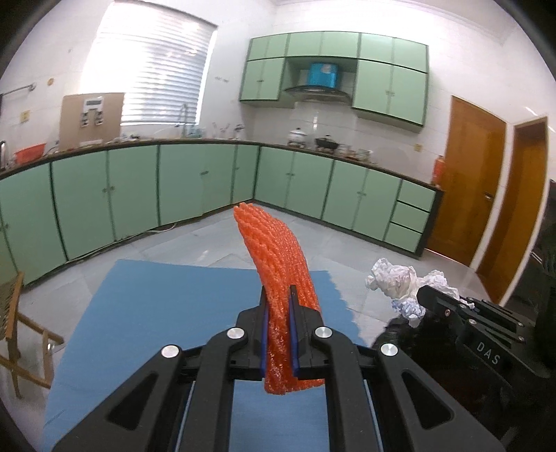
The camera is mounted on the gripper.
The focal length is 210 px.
Depth reading at the spot at 284,320? Answer: 99 mm
If you measured straight from the spot at 122,90 to the blue mat at 156,306 with a ruler, what would you get? Answer: 1988 mm
Which of the spot at 99,272 or the blue mat at 156,306 is the shorter distance from the camera? Answer: The blue mat at 156,306
How far from the camera would you say the spot at 292,226 is? Answer: 2144 mm
How far is the spot at 394,166 from me, looking through this camera? Answer: 2136 mm
I want to know how far the spot at 309,169 is from the camera. Answer: 2172 mm
